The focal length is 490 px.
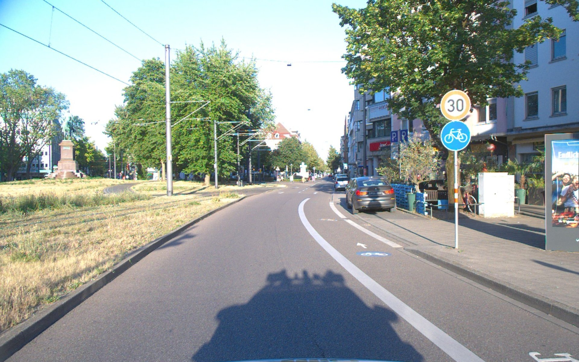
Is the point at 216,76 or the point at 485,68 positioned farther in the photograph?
the point at 216,76

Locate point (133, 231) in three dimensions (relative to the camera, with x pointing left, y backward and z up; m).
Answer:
(4.05, -12.22, -1.28)

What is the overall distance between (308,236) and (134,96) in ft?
186

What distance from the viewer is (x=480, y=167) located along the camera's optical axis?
21076 millimetres

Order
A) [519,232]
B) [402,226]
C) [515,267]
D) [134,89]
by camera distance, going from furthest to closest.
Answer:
[134,89] → [402,226] → [519,232] → [515,267]

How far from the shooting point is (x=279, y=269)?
8280mm

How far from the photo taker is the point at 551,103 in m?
27.8

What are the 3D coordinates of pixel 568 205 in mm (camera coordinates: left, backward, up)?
(-5599, -9951, -529)

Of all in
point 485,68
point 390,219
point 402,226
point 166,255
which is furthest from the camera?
point 485,68

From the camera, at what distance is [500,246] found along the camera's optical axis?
403 inches

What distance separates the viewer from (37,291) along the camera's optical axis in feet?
18.9

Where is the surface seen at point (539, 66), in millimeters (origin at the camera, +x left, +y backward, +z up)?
(-14370, -28487, 6193)

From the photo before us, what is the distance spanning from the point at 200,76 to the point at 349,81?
122 feet

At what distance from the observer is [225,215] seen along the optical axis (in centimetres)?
1922

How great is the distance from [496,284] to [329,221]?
34.4 feet

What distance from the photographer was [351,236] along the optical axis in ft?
43.0

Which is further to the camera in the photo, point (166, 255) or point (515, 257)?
point (166, 255)

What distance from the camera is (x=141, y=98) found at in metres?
64.5

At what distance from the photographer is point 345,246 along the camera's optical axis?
11.1 meters

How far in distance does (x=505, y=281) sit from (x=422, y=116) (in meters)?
13.2

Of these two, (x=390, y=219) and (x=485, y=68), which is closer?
(x=390, y=219)

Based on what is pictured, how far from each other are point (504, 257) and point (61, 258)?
304 inches

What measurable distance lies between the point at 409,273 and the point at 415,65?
1237 cm
